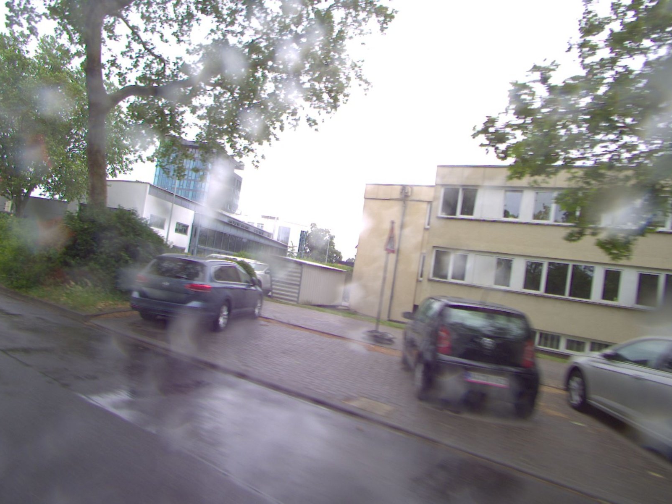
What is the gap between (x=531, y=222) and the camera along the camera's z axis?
17.4m

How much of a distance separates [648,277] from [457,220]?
8622 millimetres

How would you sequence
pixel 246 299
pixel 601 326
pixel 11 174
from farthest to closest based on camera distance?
1. pixel 11 174
2. pixel 601 326
3. pixel 246 299

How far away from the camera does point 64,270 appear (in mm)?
10242

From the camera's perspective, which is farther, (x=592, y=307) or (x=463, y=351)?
(x=592, y=307)

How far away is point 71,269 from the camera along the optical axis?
9.90m

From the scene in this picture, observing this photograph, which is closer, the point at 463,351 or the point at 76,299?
the point at 463,351

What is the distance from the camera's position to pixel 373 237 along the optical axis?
2446cm

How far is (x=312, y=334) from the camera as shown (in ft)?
33.8

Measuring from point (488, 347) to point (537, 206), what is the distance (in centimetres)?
1688

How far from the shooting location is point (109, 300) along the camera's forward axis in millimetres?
9385

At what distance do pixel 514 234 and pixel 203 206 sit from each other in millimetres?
56787

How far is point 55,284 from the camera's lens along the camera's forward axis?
9711 mm

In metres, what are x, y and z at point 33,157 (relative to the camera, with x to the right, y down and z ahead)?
(-27.67, -8.32, 37.27)

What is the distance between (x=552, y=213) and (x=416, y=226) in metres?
7.55

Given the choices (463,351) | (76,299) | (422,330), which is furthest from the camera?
(76,299)

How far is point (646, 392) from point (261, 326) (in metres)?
7.60

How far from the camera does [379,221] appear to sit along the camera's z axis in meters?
24.4

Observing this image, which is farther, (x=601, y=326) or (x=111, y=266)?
(x=601, y=326)

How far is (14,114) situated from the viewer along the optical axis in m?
36.2

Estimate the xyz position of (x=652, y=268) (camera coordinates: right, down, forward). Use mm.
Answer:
(11485, 579, 15400)

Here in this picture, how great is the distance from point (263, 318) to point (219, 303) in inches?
136

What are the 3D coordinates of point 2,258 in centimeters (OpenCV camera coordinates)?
(-870, 15, 1054)
